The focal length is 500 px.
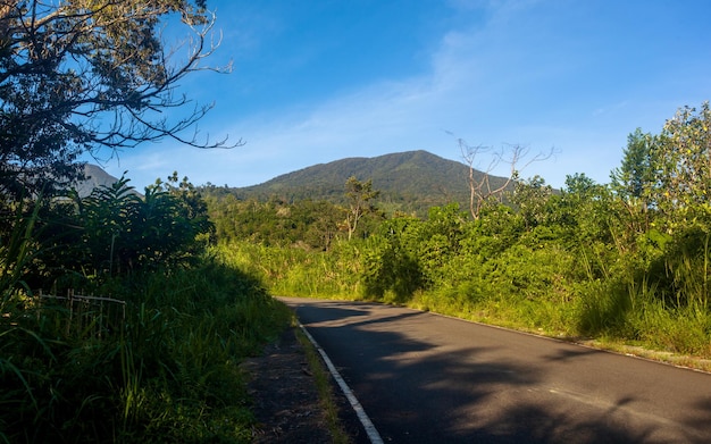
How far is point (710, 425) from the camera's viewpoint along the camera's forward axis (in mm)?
5152

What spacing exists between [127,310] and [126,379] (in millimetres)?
1312

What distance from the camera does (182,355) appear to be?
5.70 m

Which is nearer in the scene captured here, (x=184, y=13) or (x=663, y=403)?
(x=663, y=403)

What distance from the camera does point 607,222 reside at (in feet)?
47.3

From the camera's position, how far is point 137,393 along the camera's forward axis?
4.54 meters

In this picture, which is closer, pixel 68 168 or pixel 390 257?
pixel 68 168

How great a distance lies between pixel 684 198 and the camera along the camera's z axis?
43.0 feet

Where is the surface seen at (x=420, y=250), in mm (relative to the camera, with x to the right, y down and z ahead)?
(3169, 1378, 24250)

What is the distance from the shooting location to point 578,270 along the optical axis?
13.9m

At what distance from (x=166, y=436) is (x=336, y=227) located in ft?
248

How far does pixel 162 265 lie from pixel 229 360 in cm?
345

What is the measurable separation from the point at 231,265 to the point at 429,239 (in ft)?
33.4

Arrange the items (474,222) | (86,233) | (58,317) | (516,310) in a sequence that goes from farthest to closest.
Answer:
(474,222), (516,310), (86,233), (58,317)

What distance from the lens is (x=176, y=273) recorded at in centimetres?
1037

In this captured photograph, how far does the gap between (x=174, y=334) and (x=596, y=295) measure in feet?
32.1

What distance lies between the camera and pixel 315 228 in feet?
259

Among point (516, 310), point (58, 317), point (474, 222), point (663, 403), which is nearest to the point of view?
point (58, 317)

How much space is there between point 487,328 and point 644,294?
4.30m

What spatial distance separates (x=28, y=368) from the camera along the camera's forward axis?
13.5 feet

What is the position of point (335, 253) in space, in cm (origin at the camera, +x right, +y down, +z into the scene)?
(-148, 237, 3722)

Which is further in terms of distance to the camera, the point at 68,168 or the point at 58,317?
the point at 68,168

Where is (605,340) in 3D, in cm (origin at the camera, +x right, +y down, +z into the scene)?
(534, 252, 1065)
